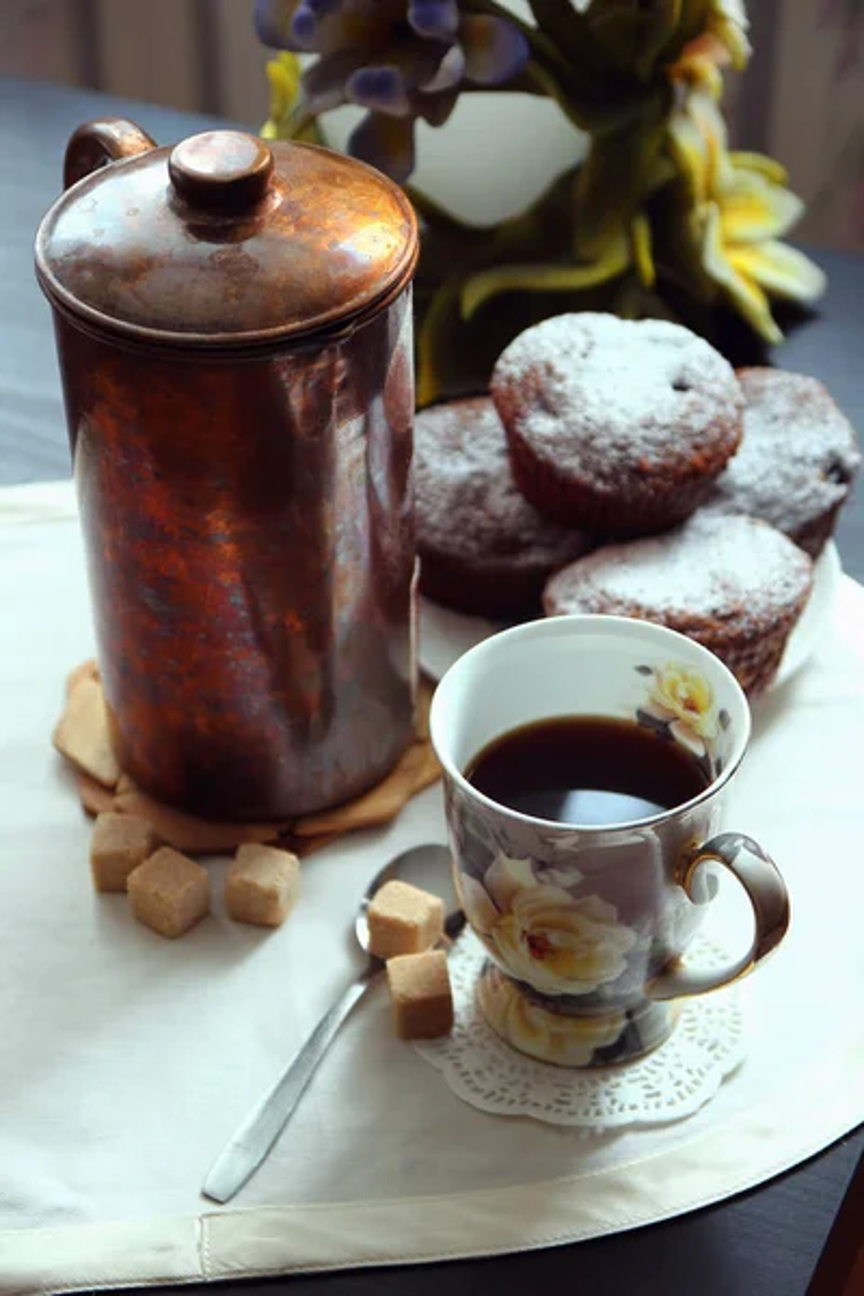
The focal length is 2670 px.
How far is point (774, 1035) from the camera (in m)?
0.73
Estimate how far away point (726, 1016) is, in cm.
73.5
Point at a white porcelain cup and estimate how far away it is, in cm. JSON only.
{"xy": [595, 880], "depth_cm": 68.0}
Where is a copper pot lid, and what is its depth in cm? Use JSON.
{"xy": [223, 238], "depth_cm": 69.8}
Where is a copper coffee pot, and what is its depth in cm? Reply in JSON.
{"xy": [238, 456], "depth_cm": 71.2}
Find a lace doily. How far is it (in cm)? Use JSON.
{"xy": [592, 1087], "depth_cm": 71.6}
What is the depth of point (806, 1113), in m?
0.71
